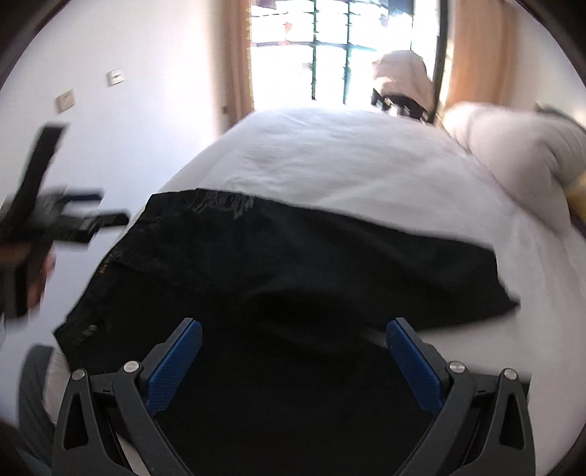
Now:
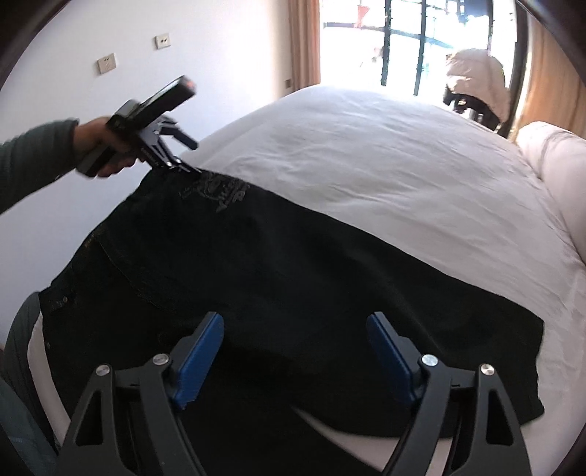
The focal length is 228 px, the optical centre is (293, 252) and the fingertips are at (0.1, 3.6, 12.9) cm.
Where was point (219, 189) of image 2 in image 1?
[229, 202]
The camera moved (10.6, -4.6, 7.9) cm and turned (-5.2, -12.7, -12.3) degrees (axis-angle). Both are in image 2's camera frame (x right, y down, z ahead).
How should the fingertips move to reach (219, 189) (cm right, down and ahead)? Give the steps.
Match in image 1: (229, 202)
Lens distortion: small
Without the rotation = (229, 202) rotated by (5.2, 12.7, 12.3) degrees = (294, 175)
Shift in x = 294 - 219 = 75 px
Pixels from centre = 294 - 293 = 1 px
Depth = (focal length * move right - pixels from centre * move ahead) / shift = (228 * 10.6 - 1 * 7.9) / 75 = (2416.8 - 7.9) / 75 = 2408.9 / 75 = 32.1 cm
Right of the camera ≈ -11.2 cm
Down from the camera ≈ -9.4 cm
Offset = (right, down, depth) - fingertips = (-11.2, -9.4, 32.1) - (0.1, 3.6, 12.9) = (-11.3, -13.0, 19.2) cm
Between the fingers? no
